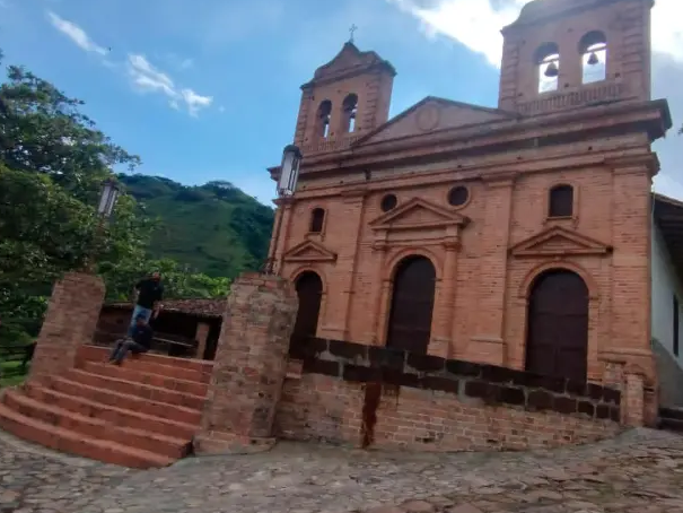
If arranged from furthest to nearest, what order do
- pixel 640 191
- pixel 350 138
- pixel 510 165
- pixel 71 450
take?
1. pixel 350 138
2. pixel 510 165
3. pixel 640 191
4. pixel 71 450

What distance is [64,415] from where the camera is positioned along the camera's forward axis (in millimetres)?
7508

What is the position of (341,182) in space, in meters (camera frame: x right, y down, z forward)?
(0.01, -2.41, 16.85)

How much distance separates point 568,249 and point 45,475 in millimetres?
10862

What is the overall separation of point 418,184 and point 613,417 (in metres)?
8.38

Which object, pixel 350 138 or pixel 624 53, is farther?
pixel 350 138

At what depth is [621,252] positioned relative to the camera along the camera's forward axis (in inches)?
440

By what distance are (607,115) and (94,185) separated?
52.0 feet

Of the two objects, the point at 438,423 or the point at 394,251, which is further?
the point at 394,251

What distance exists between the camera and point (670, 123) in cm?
1203

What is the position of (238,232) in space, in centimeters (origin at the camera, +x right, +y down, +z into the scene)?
(-1197, -288, 6121)

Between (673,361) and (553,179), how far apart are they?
5824mm

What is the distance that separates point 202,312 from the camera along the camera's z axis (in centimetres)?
1669

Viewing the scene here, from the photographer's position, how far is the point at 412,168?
609 inches

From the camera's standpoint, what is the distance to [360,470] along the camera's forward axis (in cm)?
588

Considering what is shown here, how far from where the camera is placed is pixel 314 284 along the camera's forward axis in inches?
650

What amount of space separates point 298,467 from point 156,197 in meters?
67.9

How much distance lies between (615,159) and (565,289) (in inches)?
128

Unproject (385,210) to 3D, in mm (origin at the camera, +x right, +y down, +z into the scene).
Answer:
(1357, -1402, 15766)

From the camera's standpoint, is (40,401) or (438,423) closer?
(438,423)

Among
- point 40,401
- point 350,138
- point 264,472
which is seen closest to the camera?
point 264,472

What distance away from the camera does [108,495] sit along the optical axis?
501cm

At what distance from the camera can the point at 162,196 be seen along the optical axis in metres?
69.0
